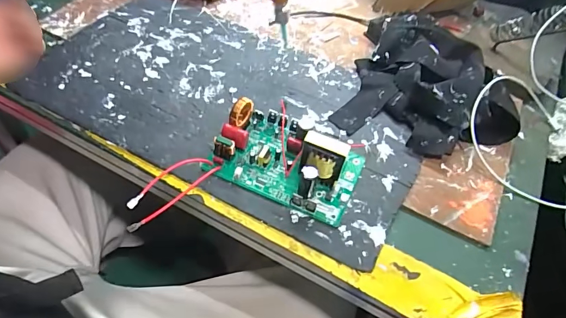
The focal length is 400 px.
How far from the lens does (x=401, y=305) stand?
348 mm

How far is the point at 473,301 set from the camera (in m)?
0.348

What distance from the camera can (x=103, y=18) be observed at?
545 millimetres

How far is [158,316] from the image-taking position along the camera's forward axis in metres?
0.433

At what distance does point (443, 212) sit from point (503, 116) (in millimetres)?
144

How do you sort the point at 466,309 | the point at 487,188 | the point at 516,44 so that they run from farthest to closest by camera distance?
the point at 516,44, the point at 487,188, the point at 466,309

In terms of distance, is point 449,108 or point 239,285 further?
point 239,285

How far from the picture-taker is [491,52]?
0.547 meters

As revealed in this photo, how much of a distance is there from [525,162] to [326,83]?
25.2cm

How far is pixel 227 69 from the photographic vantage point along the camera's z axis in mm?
501

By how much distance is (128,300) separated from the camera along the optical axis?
0.461m

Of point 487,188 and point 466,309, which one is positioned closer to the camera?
point 466,309

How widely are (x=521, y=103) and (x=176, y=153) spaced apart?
1.474 ft

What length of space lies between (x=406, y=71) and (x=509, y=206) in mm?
189

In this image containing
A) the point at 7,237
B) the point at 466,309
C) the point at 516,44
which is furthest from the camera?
the point at 516,44

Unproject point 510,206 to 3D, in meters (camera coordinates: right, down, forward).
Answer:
(0.242, 0.051, 0.421)

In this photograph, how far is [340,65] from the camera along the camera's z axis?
0.526m

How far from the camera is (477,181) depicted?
433 mm

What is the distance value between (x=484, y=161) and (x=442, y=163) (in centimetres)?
5.2

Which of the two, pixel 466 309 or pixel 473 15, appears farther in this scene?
pixel 473 15

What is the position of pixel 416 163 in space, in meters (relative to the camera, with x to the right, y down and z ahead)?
(0.147, 0.005, 0.436)

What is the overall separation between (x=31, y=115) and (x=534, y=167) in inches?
23.30

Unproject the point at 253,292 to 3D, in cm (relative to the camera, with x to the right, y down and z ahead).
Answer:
(-3.7, 16.7, 49.5)
